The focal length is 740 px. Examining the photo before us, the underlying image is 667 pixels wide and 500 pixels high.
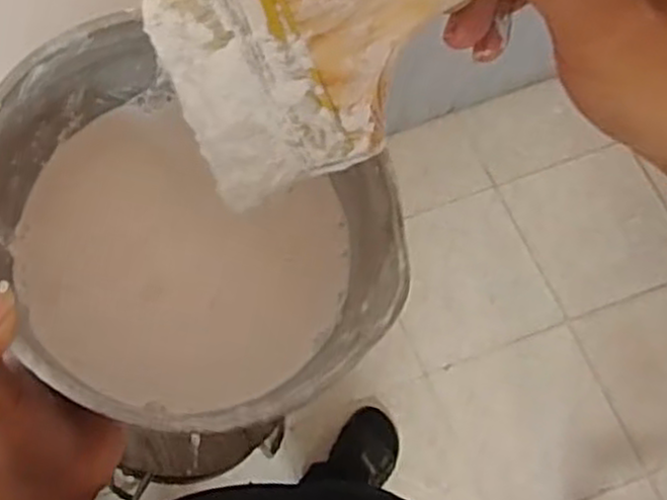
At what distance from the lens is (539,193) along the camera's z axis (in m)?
1.576

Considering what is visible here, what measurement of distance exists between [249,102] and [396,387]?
4.056ft

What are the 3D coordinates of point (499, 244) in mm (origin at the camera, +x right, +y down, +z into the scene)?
(307, -13, 1566)

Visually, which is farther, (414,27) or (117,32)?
(117,32)

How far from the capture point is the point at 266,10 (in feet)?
0.911

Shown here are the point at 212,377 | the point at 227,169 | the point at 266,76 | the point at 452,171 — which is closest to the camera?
the point at 266,76

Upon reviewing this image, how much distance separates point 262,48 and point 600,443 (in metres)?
1.417

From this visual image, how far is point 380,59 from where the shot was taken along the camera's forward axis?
267mm

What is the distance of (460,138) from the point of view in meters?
1.646

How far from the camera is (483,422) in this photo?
1508 millimetres

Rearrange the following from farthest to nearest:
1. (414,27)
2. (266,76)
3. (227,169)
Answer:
(227,169) → (266,76) → (414,27)

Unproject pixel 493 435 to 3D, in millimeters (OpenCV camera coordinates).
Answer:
(282, 347, 1507)

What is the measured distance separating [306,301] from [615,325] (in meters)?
1.287

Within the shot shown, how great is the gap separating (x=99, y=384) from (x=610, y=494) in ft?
4.452

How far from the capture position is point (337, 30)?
27.0 centimetres

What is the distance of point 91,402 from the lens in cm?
28.0

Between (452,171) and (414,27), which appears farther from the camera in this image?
(452,171)

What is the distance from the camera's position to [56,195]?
1.206ft

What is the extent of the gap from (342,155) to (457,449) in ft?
4.207

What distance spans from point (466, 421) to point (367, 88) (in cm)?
130.3

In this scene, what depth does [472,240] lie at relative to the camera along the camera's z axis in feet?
5.117

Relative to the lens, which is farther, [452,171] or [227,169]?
[452,171]

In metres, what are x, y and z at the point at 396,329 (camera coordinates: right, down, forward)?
(0.109, 0.153, 1.514)
